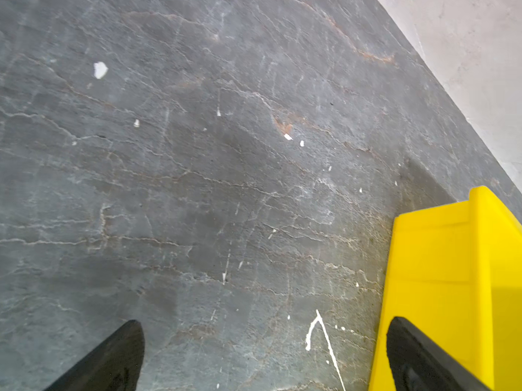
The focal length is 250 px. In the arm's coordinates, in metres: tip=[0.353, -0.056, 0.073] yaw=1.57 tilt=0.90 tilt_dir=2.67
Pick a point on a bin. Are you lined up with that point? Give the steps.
Bin: pixel (476, 284)
Going straight down, the gripper lands at: (210, 322)
Offset right in the picture ≈ 0.150 m
Offset up in the picture ≈ 0.018 m
Picture right, in the arm's axes = (cos(yaw), sin(yaw)) = (cos(1.57), sin(1.57)) = (0.001, 1.000)
Picture up, in the arm's axes = (-sin(yaw), cos(yaw)) = (-1.000, 0.001)
Move = offset right × picture right + offset up × picture up = 0.150 × (0.001, 1.000) + 0.018 × (-1.000, 0.001) = (-0.018, 0.150) m
Goal = tip + move = (0.353, -0.056) + (-0.018, 0.150) = (0.335, 0.094) m
Length of the move = √((-0.018)² + 0.150²) = 0.151 m
Lined up (within 0.02 m)? 0.151 ≥ 0.02, so no
